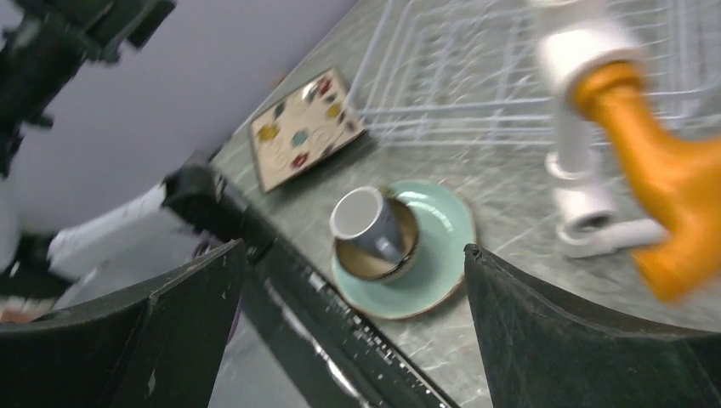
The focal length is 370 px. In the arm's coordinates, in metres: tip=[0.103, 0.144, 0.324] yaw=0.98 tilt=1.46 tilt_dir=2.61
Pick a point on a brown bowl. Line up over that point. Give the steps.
Brown bowl: pixel (361, 263)
Where the gripper would land: (493, 369)
Error right in the picture ≈ -0.128 m
Error up in the picture ≈ 0.120 m
Picture right, in the arm's axes = (cos(yaw), sin(yaw)) = (cos(0.98), sin(0.98)) = (0.557, 0.830)
Picture up, in the arm's axes = (-sin(yaw), cos(yaw)) = (-0.830, 0.557)
Move = error right * picture right + error up * picture up = -0.128 * (0.557, 0.830) + 0.120 * (-0.830, 0.557) = (-0.171, -0.039) m
New position = tip + move = (0.103, 0.144) + (-0.171, -0.039) = (-0.068, 0.105) m
Distance to move = sqrt((-0.171)^2 + (-0.039)^2) = 0.175 m
Lined up already (within 0.02 m)? 0.175 >= 0.02, so no
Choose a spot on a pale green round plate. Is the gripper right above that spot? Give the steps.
Pale green round plate: pixel (399, 299)
Where the gripper would land: (493, 369)
Error right in the picture ≈ -0.100 m
Error up in the picture ≈ 0.087 m
Picture right, in the arm's axes = (cos(yaw), sin(yaw)) = (cos(0.98), sin(0.98)) = (0.557, 0.830)
Picture up, in the arm's axes = (-sin(yaw), cos(yaw)) = (-0.830, 0.557)
Move = error right * picture right + error up * picture up = -0.100 * (0.557, 0.830) + 0.087 * (-0.830, 0.557) = (-0.128, -0.035) m
New position = tip + move = (0.103, 0.144) + (-0.128, -0.035) = (-0.025, 0.109) m
Distance to move = sqrt((-0.128)^2 + (-0.035)^2) = 0.133 m
Lined up (within 0.02 m)? 0.133 >= 0.02, so no
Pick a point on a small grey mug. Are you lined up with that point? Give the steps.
Small grey mug: pixel (364, 223)
Where the gripper would land: (493, 369)
Error right in the picture ≈ -0.102 m
Error up in the picture ≈ 0.148 m
Picture right, in the arm's axes = (cos(yaw), sin(yaw)) = (cos(0.98), sin(0.98)) = (0.557, 0.830)
Picture up, in the arm's axes = (-sin(yaw), cos(yaw)) = (-0.830, 0.557)
Move = error right * picture right + error up * picture up = -0.102 * (0.557, 0.830) + 0.148 * (-0.830, 0.557) = (-0.180, -0.002) m
New position = tip + move = (0.103, 0.144) + (-0.180, -0.002) = (-0.077, 0.142) m
Distance to move = sqrt((-0.180)^2 + (-0.002)^2) = 0.180 m
Lined up (within 0.02 m)? 0.180 >= 0.02, so no
